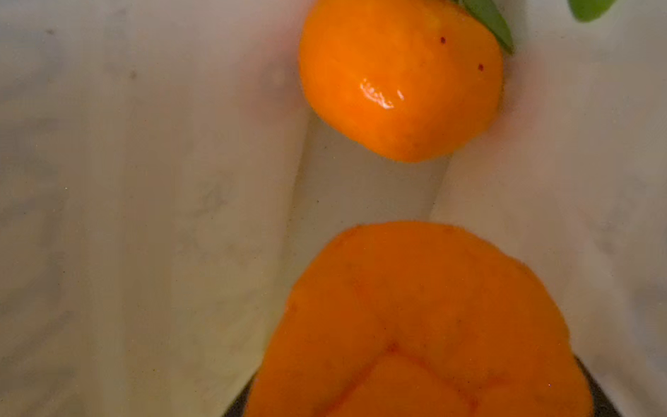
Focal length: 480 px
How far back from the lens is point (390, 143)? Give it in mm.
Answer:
I'd estimate 146 millimeters.
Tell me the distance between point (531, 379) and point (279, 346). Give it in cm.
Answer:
Estimated: 3.7 centimeters.
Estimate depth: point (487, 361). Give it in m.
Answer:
Roughly 0.070 meters.
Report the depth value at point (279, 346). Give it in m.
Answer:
The camera is 0.077 meters from point (279, 346).
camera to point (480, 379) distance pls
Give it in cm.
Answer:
It's about 6.9 centimeters away.
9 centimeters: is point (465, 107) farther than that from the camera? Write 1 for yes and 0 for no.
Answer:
1
